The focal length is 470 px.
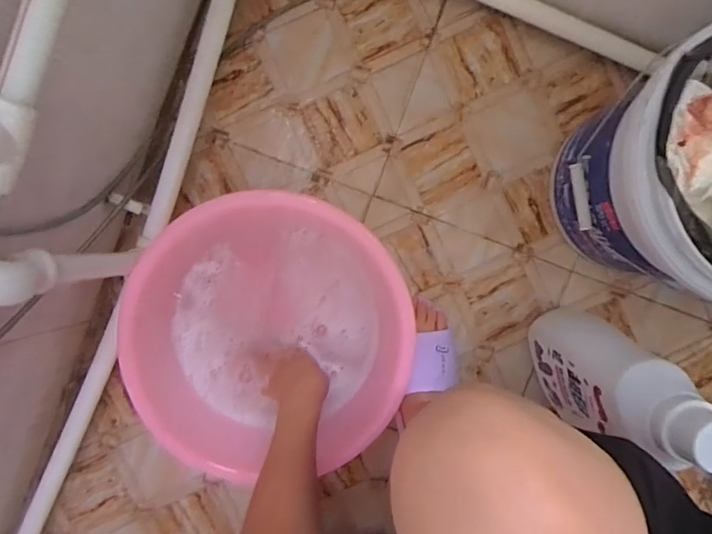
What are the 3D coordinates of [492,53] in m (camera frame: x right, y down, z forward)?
(0.186, -0.290, 0.640)

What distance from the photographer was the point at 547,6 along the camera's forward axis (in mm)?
598

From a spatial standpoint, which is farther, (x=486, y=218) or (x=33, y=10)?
(x=486, y=218)

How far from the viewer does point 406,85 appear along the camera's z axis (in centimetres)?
64.2

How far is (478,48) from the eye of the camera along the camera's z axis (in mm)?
639

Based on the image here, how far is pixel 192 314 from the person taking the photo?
624 mm

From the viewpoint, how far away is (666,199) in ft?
1.297

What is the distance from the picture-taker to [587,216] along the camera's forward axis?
1.763 ft

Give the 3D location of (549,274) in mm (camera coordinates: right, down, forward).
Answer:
(270, 10, 659)

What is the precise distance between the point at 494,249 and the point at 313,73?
1.131 feet

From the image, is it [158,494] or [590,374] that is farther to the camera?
[158,494]

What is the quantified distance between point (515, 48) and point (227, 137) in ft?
1.343

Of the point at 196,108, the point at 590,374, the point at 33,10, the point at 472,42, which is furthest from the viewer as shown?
the point at 472,42

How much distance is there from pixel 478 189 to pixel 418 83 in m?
0.166

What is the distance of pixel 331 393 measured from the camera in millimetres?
644

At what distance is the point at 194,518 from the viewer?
65.8 cm

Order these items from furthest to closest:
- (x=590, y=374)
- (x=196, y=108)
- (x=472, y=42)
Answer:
1. (x=472, y=42)
2. (x=196, y=108)
3. (x=590, y=374)

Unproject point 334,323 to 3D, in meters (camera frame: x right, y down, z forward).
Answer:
(-0.029, 0.076, 0.631)

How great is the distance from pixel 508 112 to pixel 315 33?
0.284m

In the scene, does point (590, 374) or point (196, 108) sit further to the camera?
point (196, 108)

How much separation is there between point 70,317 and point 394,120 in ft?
1.605

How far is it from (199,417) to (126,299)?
8.10 inches

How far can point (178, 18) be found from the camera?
0.590m
